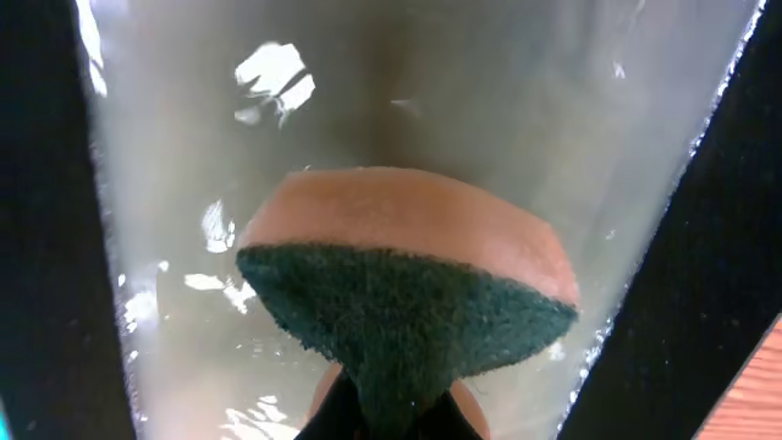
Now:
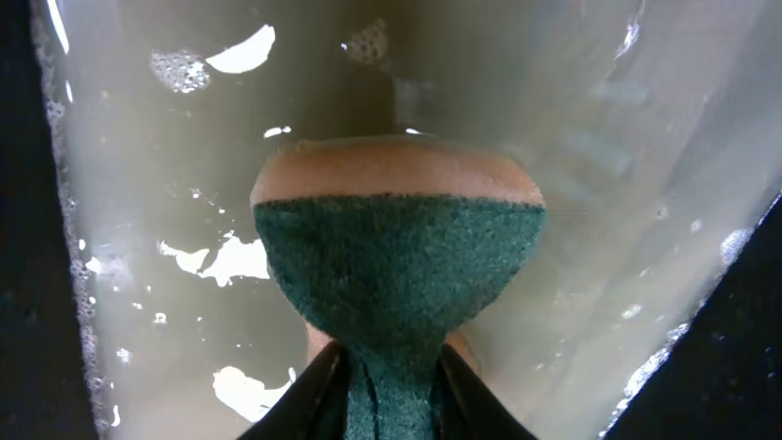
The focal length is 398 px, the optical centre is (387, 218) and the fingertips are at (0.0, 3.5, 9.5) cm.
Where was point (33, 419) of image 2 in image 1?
[89, 413]
